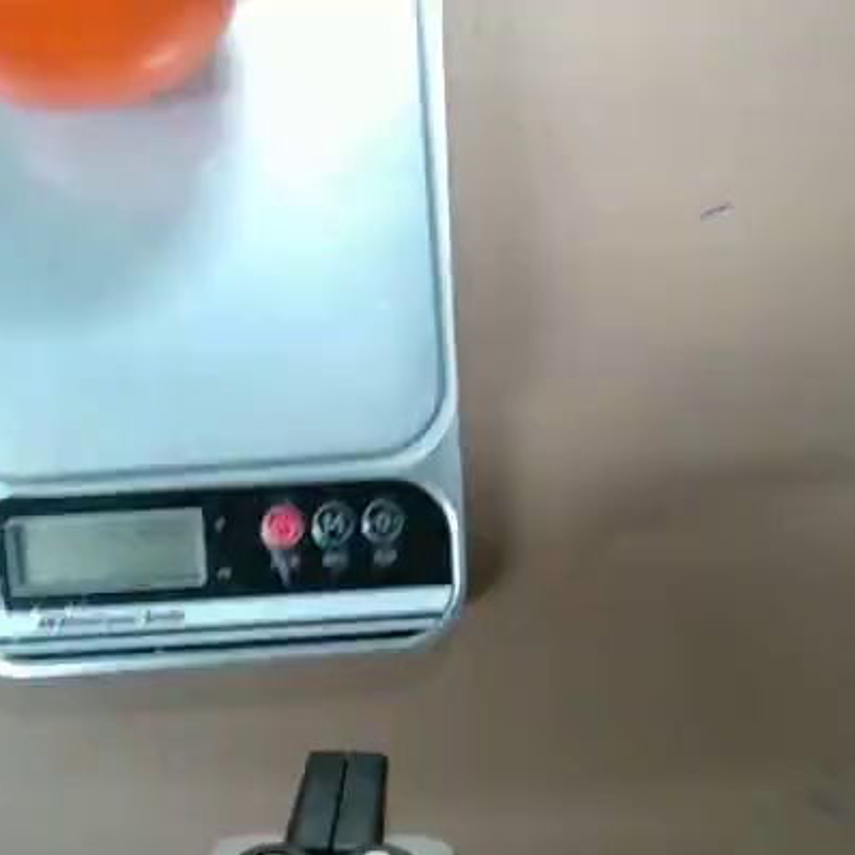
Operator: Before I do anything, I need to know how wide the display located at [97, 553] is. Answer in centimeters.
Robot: 2.2 cm
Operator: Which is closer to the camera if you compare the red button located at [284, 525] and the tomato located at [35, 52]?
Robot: The tomato
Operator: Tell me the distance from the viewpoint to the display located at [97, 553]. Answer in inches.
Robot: 9.4 in
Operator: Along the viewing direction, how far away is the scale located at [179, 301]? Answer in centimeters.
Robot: 22.0 cm
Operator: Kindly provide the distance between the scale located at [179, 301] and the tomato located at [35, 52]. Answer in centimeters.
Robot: 6.6 cm
